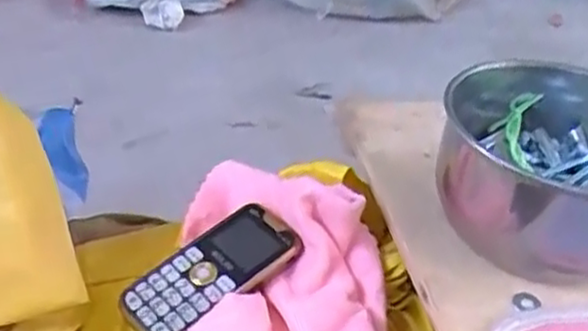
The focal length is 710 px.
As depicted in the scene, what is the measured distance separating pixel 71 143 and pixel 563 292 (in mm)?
551

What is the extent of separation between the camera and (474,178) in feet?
1.580

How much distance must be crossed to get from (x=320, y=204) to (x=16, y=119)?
0.204 meters

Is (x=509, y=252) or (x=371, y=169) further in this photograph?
(x=371, y=169)

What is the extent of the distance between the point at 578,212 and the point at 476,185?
0.228 feet

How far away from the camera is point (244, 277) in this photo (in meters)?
0.492

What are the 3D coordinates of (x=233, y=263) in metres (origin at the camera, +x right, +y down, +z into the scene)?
(-0.043, 0.069, 0.500)

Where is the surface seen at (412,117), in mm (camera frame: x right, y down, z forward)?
(109, -44, 648)

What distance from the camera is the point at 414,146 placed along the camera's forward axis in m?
0.601

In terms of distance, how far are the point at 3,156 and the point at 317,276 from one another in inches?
8.68

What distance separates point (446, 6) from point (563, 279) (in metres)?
2.154

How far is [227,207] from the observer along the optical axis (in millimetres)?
552

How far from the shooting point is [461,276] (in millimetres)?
462

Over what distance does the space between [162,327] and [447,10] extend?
7.288ft

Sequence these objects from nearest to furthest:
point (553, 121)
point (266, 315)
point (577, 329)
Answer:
point (577, 329) → point (266, 315) → point (553, 121)

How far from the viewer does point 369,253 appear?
526mm

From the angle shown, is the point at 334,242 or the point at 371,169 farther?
the point at 371,169

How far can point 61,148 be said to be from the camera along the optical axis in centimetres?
80.3

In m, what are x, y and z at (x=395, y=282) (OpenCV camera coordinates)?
(0.077, 0.088, 0.530)

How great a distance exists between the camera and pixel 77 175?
82.5 centimetres

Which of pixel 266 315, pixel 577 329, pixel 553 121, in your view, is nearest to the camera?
pixel 577 329

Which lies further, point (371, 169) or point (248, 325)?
point (371, 169)

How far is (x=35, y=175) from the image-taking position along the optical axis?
437mm
